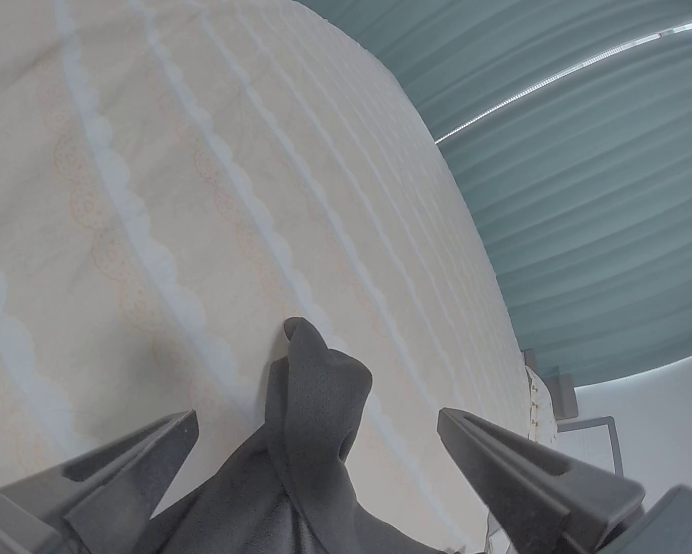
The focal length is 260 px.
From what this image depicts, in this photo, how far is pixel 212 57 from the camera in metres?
0.181

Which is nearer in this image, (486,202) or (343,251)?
(343,251)

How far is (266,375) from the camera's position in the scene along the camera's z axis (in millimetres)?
140

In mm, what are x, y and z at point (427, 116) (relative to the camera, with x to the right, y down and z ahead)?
(426, -807, 1193)

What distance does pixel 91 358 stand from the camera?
7.6 cm

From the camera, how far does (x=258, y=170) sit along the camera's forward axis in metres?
0.183

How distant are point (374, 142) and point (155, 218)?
0.369 metres

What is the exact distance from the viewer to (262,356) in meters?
0.142

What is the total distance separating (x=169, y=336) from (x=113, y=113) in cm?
13.7

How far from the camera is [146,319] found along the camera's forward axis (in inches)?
3.91

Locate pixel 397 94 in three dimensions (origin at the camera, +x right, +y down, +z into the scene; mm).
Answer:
(190, -623, 795)

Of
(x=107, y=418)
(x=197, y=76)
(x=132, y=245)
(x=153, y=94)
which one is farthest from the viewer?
(x=197, y=76)

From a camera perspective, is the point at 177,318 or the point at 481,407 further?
the point at 481,407

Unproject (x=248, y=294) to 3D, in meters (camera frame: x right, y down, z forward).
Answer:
(-0.057, 0.010, 0.147)

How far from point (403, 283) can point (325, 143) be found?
18.1cm

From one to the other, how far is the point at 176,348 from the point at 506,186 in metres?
1.448

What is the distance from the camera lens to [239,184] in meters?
0.166

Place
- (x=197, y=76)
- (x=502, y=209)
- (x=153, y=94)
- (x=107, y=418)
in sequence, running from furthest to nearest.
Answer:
(x=502, y=209), (x=197, y=76), (x=153, y=94), (x=107, y=418)

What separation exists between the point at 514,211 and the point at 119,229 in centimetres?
147.6

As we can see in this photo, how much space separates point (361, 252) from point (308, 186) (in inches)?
3.15

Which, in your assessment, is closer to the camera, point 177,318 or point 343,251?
point 177,318

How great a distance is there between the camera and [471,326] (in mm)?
489

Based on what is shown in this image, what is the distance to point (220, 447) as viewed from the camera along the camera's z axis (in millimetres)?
106
